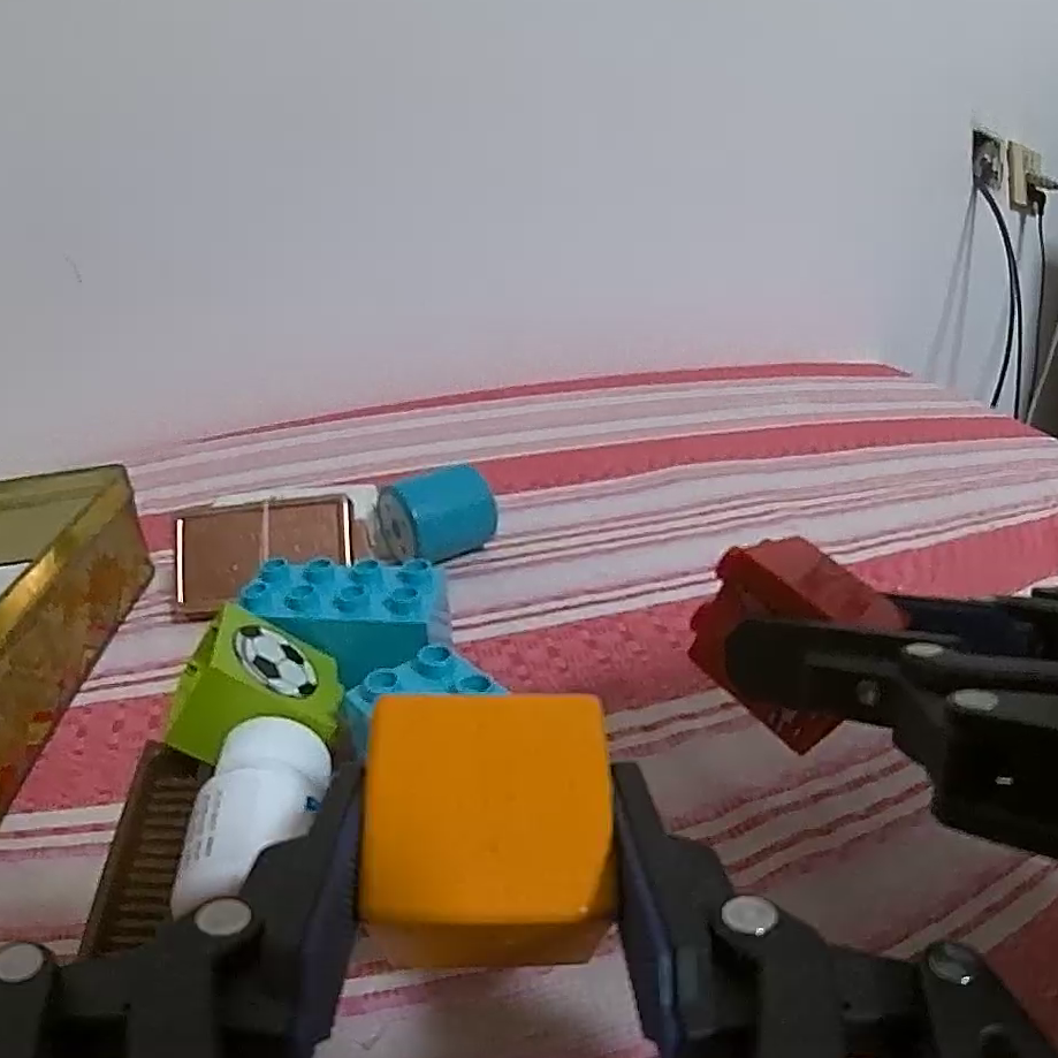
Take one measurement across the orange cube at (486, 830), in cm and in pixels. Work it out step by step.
True size ~ 3.4 cm
Opposite edges: (363, 830), (613, 830)
Size in the image = 613 - 363 = 250 px
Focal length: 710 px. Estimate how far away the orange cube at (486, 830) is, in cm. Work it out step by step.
Distance = focal length * true size / size in the image = 710 * 3.4 / 250 = 9.7 cm
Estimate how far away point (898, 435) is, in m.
0.411
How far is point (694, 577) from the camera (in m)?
0.268
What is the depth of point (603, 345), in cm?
49.9
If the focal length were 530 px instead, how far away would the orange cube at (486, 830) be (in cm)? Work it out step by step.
Distance = focal length * true size / size in the image = 530 * 3.4 / 250 = 7.2 cm
